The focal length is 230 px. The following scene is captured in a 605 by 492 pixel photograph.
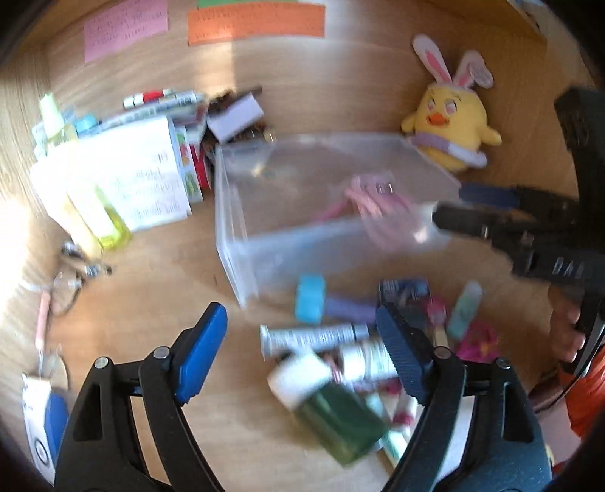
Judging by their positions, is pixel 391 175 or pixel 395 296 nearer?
pixel 395 296

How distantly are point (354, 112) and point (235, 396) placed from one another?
0.458 meters

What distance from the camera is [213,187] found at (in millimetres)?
319

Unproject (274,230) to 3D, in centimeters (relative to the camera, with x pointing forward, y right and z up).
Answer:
(25.9, -3.2, 1.7)

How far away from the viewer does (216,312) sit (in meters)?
0.097

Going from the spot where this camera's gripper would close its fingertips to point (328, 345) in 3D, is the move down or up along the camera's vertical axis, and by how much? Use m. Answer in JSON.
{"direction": "down", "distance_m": 0.042}

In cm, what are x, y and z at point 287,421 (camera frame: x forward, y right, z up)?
(13.4, -1.1, -12.9)

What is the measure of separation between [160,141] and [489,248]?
42.6 centimetres

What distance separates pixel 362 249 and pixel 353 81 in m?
0.326

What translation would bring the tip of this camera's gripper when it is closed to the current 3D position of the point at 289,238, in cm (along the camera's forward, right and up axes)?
(2.2, -0.9, 3.9)

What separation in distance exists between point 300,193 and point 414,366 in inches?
10.49

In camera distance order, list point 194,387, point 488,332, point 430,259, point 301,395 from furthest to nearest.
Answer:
point 430,259 > point 488,332 > point 301,395 > point 194,387

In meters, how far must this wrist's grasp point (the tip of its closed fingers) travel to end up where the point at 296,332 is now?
0.054

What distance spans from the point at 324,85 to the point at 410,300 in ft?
1.164

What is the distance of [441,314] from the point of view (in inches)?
7.13

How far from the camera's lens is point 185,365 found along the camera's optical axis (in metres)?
0.064

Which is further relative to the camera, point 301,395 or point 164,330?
point 164,330

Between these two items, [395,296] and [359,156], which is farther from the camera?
[359,156]

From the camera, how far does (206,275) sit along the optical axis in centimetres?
21.8

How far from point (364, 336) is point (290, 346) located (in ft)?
0.193

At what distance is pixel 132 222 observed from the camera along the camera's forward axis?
252mm

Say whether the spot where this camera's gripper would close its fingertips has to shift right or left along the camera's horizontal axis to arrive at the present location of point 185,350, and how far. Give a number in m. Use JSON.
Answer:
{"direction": "left", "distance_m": 0.042}

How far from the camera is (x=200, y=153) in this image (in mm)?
268

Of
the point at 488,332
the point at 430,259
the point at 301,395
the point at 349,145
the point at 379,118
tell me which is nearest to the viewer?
the point at 301,395

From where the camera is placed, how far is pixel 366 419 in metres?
0.106

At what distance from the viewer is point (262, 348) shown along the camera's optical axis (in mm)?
165

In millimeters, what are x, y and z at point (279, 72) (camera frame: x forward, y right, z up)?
(292, -36, 271)
